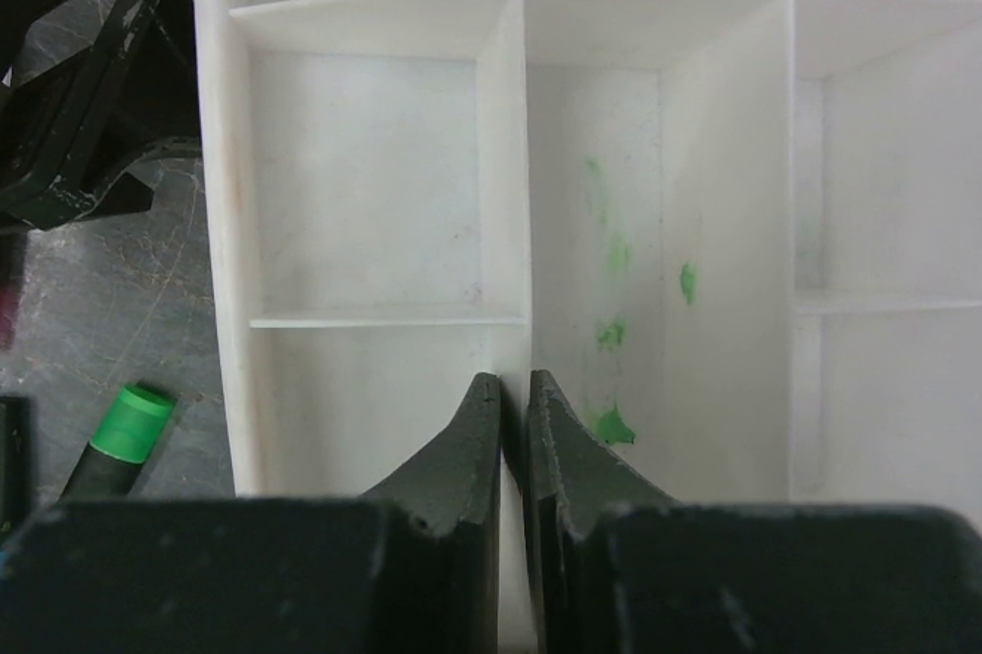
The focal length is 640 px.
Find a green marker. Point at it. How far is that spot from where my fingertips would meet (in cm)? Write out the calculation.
Where the fingertips would meet: at (517, 382), depth ≈ 15.0 cm
Green marker: at (120, 445), depth ≈ 31.5 cm
Ahead = object depth − fingertip depth = 31.5 − 15.0 = 16.5 cm
Right of the fingertips ≈ -19.9 cm
Down from the fingertips ≈ 5.0 cm
Total distance = √(ahead² + right² + down²) = √(16.5² + (-19.9)² + 5.0²) = 26.3 cm
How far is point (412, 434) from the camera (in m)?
0.166
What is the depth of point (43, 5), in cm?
20.0
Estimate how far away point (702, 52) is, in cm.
16.3
